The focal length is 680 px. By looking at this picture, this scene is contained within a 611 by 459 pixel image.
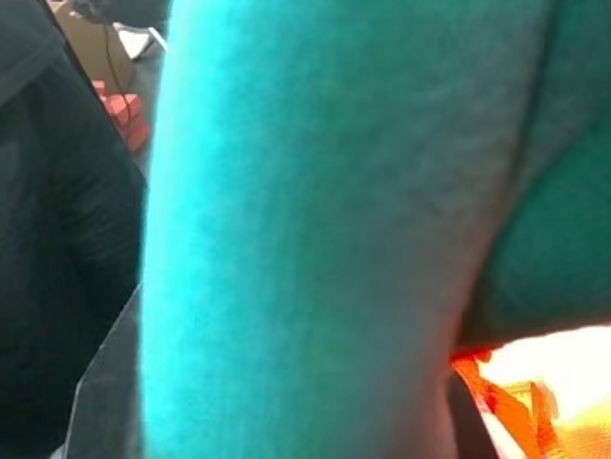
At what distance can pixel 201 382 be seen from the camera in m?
0.06

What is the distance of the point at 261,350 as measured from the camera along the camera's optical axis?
0.05m

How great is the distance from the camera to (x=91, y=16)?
34.4 cm

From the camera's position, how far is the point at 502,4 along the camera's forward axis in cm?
5.1

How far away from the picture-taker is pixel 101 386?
0.224ft

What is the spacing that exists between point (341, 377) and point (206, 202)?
1.7 cm

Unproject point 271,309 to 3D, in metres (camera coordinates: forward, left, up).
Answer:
(0.053, 0.003, -0.006)

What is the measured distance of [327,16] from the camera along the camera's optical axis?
4.9cm

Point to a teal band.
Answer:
[319, 194]

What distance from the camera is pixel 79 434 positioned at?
2.60 inches

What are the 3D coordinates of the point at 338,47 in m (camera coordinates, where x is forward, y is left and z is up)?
(0.049, -0.002, 0.013)

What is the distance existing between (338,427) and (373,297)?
0.42 inches

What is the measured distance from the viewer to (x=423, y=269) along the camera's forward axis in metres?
0.06

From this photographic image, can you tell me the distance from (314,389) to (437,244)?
15mm
